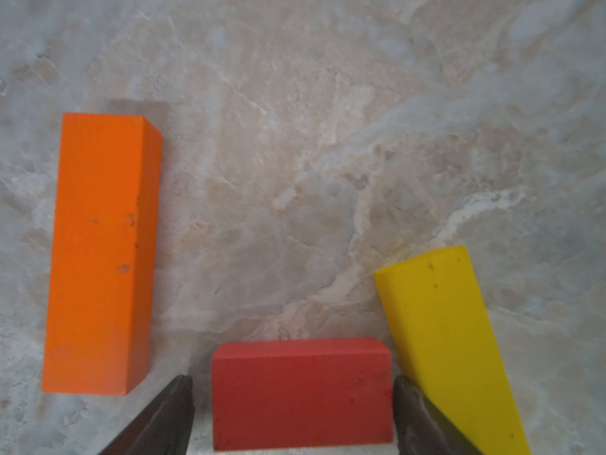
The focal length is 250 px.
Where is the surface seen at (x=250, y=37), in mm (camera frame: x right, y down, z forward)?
(-22, -73, 109)

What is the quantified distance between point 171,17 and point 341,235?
0.110 meters

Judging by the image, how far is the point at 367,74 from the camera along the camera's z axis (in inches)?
4.37

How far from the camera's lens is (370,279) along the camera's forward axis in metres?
0.104

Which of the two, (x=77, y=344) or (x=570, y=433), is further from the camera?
(x=570, y=433)

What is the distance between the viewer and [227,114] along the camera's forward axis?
10.6cm

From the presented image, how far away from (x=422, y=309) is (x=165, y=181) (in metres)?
0.107

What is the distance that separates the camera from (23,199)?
0.319ft

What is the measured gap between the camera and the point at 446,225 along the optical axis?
4.25 inches

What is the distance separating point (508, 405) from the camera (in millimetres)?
89

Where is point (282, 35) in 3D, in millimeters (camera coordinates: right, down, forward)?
(-9, -74, 110)

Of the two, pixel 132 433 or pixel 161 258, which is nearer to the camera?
pixel 132 433

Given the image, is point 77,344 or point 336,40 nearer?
point 77,344

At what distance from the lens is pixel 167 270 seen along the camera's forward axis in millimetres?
99

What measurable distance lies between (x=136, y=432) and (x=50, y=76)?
0.130 meters

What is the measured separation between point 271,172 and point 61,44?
0.100 meters

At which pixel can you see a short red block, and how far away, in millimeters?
[302, 393], 85 millimeters

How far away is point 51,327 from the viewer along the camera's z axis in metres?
0.081
